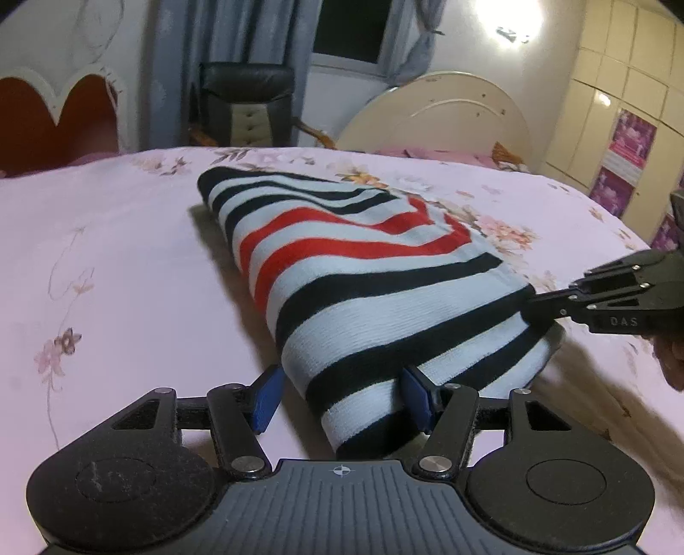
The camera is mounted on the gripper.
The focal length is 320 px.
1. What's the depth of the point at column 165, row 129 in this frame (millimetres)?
Approximately 1176 millimetres.
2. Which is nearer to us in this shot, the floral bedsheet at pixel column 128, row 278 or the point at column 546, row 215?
The floral bedsheet at pixel column 128, row 278.
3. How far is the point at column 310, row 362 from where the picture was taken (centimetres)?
Approximately 14.4 centimetres.
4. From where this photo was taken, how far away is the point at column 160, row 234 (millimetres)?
Approximately 253 millimetres.
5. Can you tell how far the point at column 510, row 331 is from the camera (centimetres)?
Approximately 18.9 centimetres.
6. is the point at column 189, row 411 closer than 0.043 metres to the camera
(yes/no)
No.
